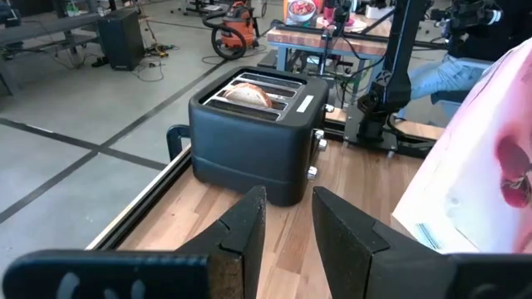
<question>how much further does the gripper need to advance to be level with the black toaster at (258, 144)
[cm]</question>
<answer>31.7 cm</answer>
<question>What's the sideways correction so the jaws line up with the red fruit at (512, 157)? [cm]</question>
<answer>right: 16.8 cm</answer>
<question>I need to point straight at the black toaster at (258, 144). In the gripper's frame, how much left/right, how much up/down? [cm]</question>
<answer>left: 2.7 cm and down: 8.2 cm</answer>
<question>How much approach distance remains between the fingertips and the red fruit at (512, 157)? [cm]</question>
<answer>8.5 cm</answer>
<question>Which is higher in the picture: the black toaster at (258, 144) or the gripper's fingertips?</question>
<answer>the black toaster at (258, 144)</answer>
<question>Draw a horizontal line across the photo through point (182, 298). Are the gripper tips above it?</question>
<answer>yes</answer>
